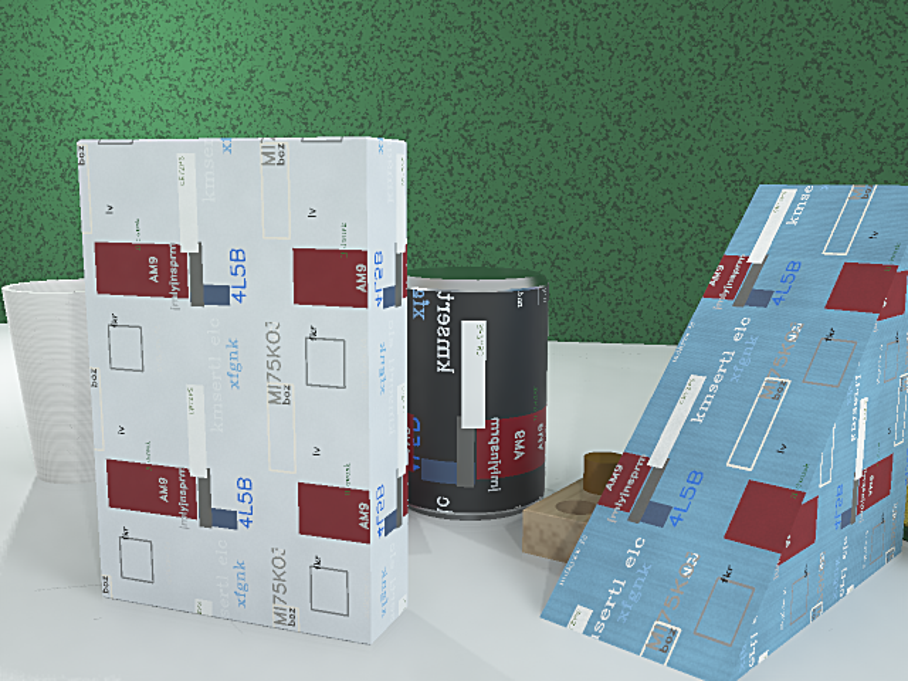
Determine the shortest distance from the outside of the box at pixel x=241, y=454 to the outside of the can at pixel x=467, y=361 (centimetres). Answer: 8.9
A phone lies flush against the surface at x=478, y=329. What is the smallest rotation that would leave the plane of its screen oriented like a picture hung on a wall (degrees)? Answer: 0
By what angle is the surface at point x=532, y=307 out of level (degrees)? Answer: 90
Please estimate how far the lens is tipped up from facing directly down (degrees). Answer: 81
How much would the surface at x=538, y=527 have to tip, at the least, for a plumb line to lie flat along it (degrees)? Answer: 0
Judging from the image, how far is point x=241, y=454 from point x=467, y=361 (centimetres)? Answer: 12.9
